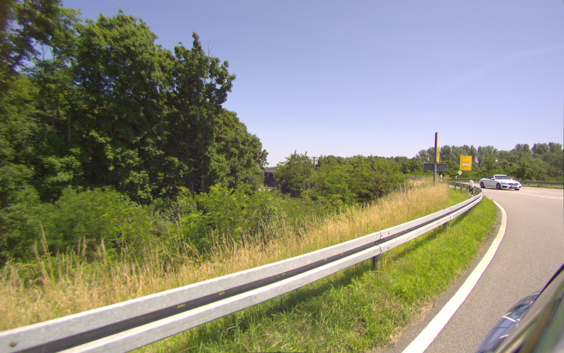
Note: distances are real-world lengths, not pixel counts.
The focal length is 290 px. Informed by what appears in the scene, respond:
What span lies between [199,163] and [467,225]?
23813 mm

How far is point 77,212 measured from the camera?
1621 centimetres

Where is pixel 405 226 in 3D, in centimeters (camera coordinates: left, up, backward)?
(-396, -158, -906)

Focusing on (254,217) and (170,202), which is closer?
(254,217)

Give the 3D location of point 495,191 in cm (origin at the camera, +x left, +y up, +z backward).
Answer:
(-1814, -149, -2439)

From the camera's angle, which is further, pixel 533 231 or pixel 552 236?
pixel 533 231

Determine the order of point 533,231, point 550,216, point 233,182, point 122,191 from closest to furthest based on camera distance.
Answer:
point 533,231, point 550,216, point 122,191, point 233,182

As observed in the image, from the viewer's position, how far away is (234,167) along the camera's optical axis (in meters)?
31.0

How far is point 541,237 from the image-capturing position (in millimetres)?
7061

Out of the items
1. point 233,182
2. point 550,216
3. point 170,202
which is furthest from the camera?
point 170,202

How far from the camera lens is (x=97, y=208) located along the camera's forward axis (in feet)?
57.7

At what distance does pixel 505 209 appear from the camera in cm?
1283

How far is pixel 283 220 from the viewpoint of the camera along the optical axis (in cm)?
906

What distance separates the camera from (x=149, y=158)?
95.9 ft

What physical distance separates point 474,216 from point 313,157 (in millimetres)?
64805

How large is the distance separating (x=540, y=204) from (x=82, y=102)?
3005 cm

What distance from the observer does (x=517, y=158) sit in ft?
192

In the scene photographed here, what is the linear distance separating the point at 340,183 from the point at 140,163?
17841 mm

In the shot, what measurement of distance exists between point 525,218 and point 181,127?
25962 millimetres

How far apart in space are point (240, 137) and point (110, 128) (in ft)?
40.5

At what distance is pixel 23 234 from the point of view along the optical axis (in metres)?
16.5

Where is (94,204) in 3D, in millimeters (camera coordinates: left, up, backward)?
(12821, -2100, -20319)

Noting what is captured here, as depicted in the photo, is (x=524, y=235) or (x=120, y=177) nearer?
(x=524, y=235)
